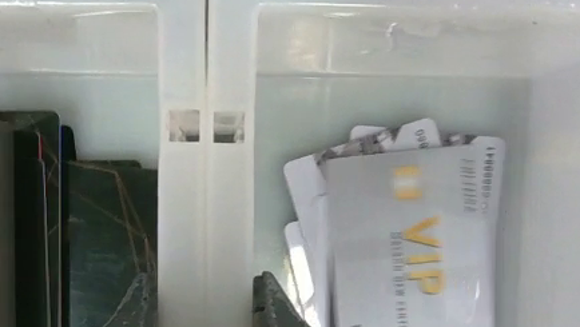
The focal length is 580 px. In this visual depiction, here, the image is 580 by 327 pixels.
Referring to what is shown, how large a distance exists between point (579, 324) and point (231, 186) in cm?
12.4

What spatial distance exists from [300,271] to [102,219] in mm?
68

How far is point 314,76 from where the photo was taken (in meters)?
0.202

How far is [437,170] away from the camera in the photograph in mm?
199

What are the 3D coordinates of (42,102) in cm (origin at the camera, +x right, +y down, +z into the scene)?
(-8.4, -2.1, 18.9)

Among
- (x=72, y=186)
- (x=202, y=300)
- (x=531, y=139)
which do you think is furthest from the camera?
(x=531, y=139)

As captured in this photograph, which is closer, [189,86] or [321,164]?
[189,86]

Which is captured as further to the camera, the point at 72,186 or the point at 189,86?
the point at 72,186

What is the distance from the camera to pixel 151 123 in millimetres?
193

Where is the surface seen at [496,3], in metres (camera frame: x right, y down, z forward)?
(0.044, -0.034, 0.134)

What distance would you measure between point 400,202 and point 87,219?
0.337 ft

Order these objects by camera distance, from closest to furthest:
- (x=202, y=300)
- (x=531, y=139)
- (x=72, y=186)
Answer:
(x=202, y=300)
(x=72, y=186)
(x=531, y=139)

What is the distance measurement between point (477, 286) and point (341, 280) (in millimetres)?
45

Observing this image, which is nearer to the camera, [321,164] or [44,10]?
[44,10]

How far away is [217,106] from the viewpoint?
124mm

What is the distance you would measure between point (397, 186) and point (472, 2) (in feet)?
0.250

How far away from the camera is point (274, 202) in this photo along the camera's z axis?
0.652ft

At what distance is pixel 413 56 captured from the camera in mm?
181

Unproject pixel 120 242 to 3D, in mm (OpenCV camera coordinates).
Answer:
(-55, 26, 181)

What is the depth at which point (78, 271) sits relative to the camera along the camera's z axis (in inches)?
7.03

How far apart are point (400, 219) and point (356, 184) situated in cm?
1.8

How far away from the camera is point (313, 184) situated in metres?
0.195

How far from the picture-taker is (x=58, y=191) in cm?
17.7
